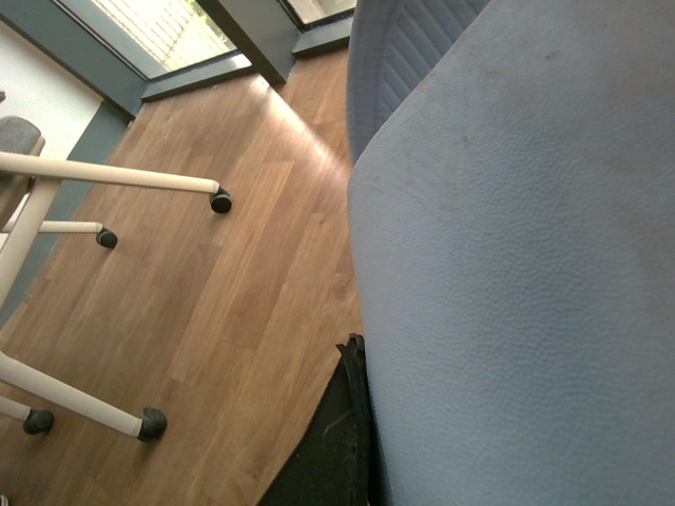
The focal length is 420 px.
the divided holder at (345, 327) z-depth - not visible
distance from pixel (258, 180) to pixel (359, 24) - 975 mm
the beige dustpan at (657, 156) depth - not in frame
distance from the grey sofa at (517, 273) to pixel (235, 414) - 749 mm
